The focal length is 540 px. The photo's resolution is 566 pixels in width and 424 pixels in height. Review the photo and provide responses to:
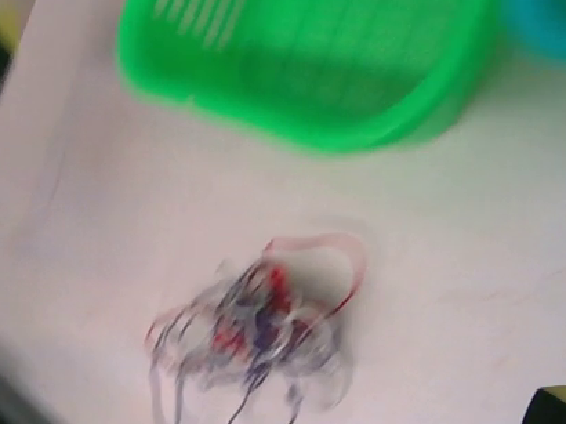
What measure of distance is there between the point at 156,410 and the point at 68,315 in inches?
5.80

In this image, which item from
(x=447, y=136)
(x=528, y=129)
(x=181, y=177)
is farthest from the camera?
(x=181, y=177)

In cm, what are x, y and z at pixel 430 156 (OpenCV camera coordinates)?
(9.0, -3.4, 33.9)

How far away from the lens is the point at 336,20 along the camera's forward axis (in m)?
0.398

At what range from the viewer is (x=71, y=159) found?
21.91 inches

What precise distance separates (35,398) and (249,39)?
38.3 cm

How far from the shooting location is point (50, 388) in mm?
489

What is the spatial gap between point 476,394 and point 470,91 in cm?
17.5

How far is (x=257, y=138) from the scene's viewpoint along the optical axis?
421 millimetres

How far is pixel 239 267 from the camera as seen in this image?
0.401m

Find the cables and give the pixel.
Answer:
(260, 325)

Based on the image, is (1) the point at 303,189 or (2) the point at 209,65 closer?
(1) the point at 303,189

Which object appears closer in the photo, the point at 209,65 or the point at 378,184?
the point at 378,184

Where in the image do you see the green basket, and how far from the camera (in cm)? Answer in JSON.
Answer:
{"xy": [322, 8], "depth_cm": 40.7}

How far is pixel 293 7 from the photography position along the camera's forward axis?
42.3 centimetres

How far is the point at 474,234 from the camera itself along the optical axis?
31.4 cm

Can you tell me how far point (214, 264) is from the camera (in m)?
0.414

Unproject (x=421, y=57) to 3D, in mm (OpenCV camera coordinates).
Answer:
(88, -99, 353)

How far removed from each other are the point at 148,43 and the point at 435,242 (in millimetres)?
245
